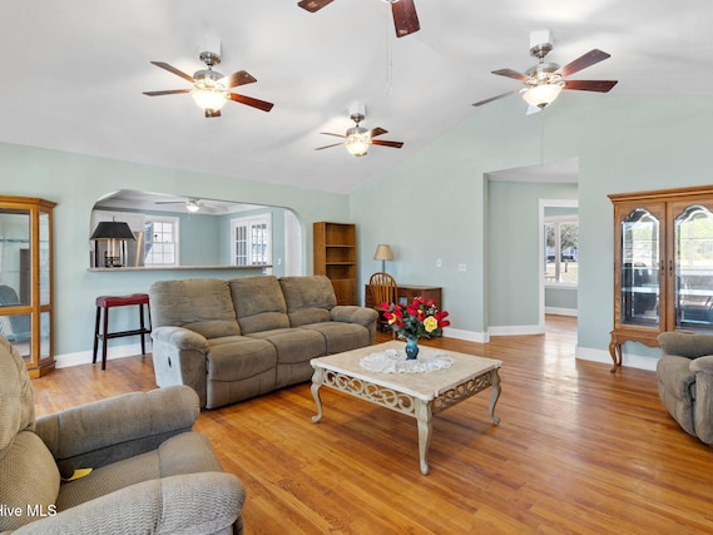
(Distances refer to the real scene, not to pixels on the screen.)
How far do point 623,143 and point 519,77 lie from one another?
2.12m

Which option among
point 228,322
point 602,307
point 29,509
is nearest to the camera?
point 29,509

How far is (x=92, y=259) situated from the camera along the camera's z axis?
4975 mm

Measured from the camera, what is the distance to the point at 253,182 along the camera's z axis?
227 inches

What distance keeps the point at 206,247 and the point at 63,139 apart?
4.77 m

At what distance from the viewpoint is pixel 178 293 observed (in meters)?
3.54

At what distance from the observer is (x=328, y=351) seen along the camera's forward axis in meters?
3.85

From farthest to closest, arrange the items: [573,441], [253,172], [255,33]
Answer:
[253,172] > [255,33] > [573,441]

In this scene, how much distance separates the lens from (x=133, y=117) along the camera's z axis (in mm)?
3879

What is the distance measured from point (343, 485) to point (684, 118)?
471 centimetres

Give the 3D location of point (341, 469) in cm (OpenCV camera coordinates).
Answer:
(-9, 116, 223)

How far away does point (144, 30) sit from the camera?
9.50 feet

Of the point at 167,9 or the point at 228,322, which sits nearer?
the point at 167,9

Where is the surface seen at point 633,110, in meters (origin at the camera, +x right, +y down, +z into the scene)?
(2.99, -1.69, 4.30)

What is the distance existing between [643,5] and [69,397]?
515cm

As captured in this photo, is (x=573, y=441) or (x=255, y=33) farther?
(x=255, y=33)

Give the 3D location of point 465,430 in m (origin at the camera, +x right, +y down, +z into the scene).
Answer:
(0.76, 1.14, 2.73)

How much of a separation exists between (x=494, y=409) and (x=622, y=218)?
2.57 m

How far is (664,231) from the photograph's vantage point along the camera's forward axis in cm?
383

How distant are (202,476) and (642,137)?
16.8ft

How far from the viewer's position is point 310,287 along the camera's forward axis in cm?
457

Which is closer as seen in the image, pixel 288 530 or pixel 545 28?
pixel 288 530

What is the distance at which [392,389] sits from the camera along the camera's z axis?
232cm
